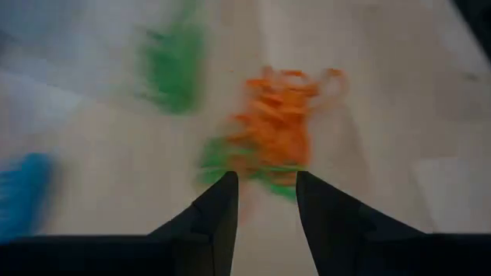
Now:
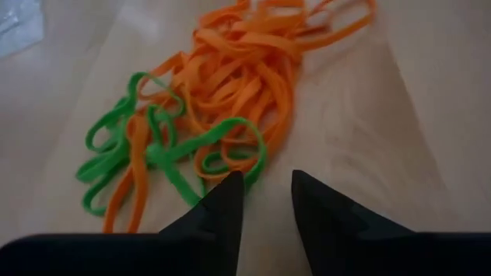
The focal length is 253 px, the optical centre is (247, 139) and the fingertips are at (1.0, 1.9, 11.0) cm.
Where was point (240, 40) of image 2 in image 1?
[279, 108]
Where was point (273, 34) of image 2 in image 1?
[296, 106]
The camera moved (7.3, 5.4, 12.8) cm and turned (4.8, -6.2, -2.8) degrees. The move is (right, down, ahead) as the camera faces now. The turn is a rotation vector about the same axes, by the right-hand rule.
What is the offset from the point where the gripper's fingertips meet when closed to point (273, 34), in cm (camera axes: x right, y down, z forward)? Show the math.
In image 1: (296, 106)
Lens distortion: small
With the camera's turn undone = (296, 106) rotated by (-4.8, 6.2, 2.8) degrees = (326, 130)
Disparity in y = 130 - 34 = 96 px
Pixels from centre = 130 - 139 = -9 px
Depth = (focal length * move down - pixels from centre * move ahead) / disparity = (253 * 5.4 - (-9) * 12.8) / 96 = (1366.2 - (-115.2)) / 96 = 1481.4 / 96 = 15.4 cm
Right of the camera = (x - centre x) * depth / focal length = (273 - 247) * 15.4 / 253 = 1.6 cm
Down from the camera = (y - centre y) * depth / focal length = (34 - 139) * 15.4 / 253 = -6.4 cm
From the fingertips = (right, down, depth) - fingertips = (1.6, -6.4, 15.4) - (1.0, 1.9, 11.0) = (0.6, -8.3, 4.4) cm
Between the fingers? no
